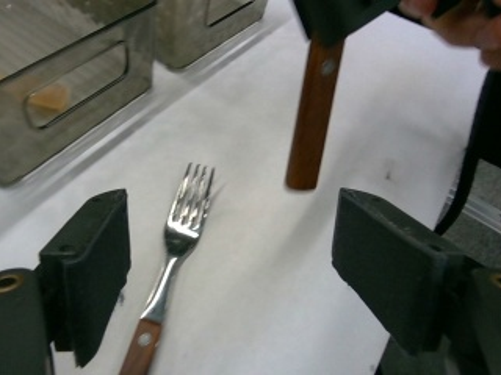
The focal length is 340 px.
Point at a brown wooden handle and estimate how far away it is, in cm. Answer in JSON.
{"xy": [321, 74], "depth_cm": 14.6}
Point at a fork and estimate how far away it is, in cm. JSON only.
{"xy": [190, 207], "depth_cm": 23.6}
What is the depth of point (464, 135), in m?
0.318
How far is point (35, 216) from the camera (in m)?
0.218
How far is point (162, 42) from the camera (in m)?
0.298
